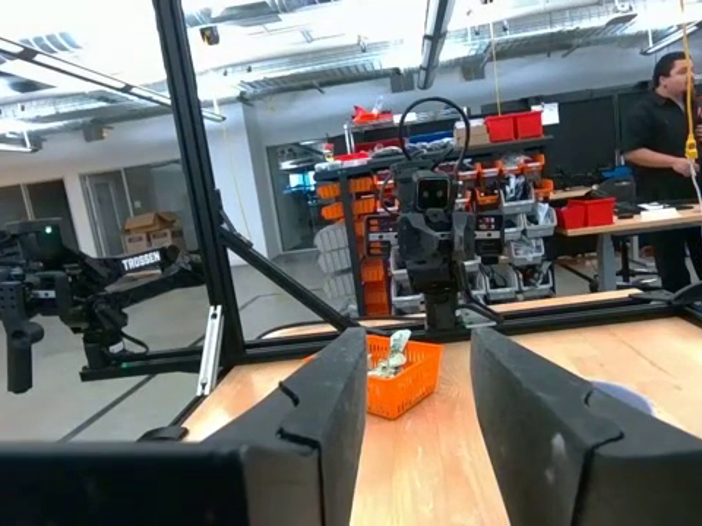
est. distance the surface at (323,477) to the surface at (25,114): 608 centimetres
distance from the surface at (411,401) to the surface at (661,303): 46 centimetres
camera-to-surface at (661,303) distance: 72 centimetres
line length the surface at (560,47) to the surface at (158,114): 426 centimetres
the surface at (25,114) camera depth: 493 centimetres
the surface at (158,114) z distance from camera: 522 centimetres
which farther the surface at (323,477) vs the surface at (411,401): The surface at (411,401)
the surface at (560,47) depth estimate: 465 centimetres
